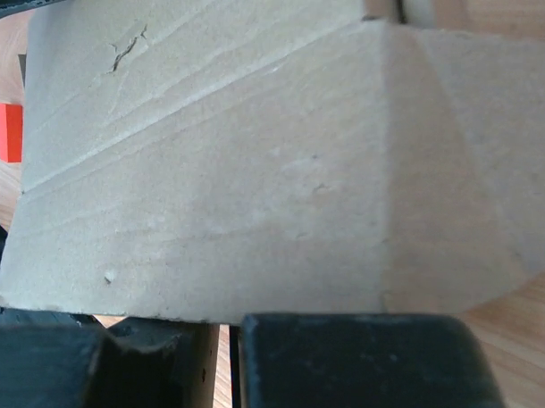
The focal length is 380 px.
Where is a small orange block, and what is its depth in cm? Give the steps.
Pixel: (8, 111)
Endpoints: (9, 104), (9, 162)
Size in pixels = 162 - 104 = 58 px
Actual size ≈ 5.0 cm
Depth = focal length × actual size / size in pixels = 380 × 5.0 / 58 = 32.8 cm
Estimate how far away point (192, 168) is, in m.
0.100
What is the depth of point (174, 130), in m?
0.108
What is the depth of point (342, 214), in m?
0.074
